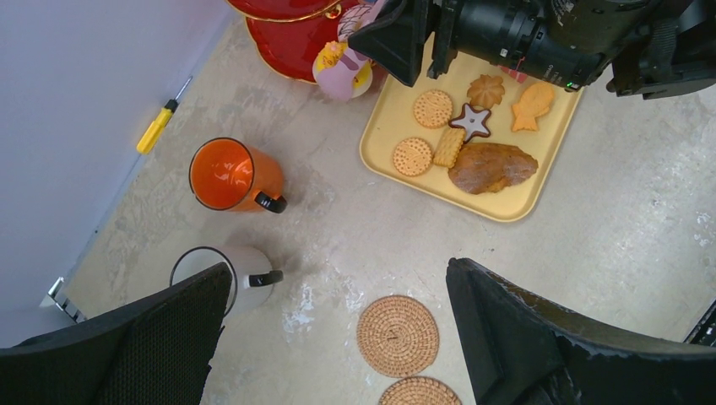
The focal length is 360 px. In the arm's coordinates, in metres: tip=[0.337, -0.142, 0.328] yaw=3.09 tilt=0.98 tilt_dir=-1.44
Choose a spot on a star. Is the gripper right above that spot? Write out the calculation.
Star: pixel (470, 120)
Going straight down, the gripper lands at: (423, 257)
Error right in the picture ~ 0.061 m
Error up in the picture ~ 0.165 m
Picture right, in the arm's axes = (cos(yaw), sin(yaw)) = (cos(3.09), sin(3.09)) = (-0.999, 0.052)
Picture up, in the arm's axes = (-sin(yaw), cos(yaw)) = (-0.052, -0.999)
Move = error right * picture right + error up * picture up = 0.061 * (-0.999, 0.052) + 0.165 * (-0.052, -0.999) = (-0.070, -0.162) m
New position = tip + move = (0.337, -0.142) + (-0.070, -0.162) = (0.267, -0.304) m
Distance to move = sqrt((-0.070)**2 + (-0.162)**2) = 0.176 m
Lined up (within 0.02 m)? 0.176 >= 0.02, so no
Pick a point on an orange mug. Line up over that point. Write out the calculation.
Orange mug: pixel (235, 173)
Going straight down, the gripper lands at: (423, 257)
Error right in the picture ~ -0.242 m
Error up in the picture ~ 0.111 m
Picture right, in the arm's axes = (cos(yaw), sin(yaw)) = (cos(3.09), sin(3.09)) = (-0.999, 0.052)
Picture up, in the arm's axes = (-sin(yaw), cos(yaw)) = (-0.052, -0.999)
Move = error right * picture right + error up * picture up = -0.242 * (-0.999, 0.052) + 0.111 * (-0.052, -0.999) = (0.236, -0.123) m
New position = tip + move = (0.337, -0.142) + (0.236, -0.123) = (0.573, -0.265) m
Distance to move = sqrt(0.236**2 + (-0.123)**2) = 0.266 m
Lined up already (within 0.02 m)? 0.266 >= 0.02, so no
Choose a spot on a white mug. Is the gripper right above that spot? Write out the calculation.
White mug: pixel (254, 278)
Going straight down, the gripper lands at: (423, 257)
Error right in the picture ~ -0.178 m
Error up in the picture ~ -0.022 m
Picture right, in the arm's axes = (cos(yaw), sin(yaw)) = (cos(3.09), sin(3.09)) = (-0.999, 0.052)
Picture up, in the arm's axes = (-sin(yaw), cos(yaw)) = (-0.052, -0.999)
Move = error right * picture right + error up * picture up = -0.178 * (-0.999, 0.052) + (-0.022) * (-0.052, -0.999) = (0.179, 0.013) m
New position = tip + move = (0.337, -0.142) + (0.179, 0.013) = (0.516, -0.129) m
Distance to move = sqrt(0.179**2 + 0.013**2) = 0.179 m
Lined up (within 0.02 m)? 0.179 >= 0.02, so no
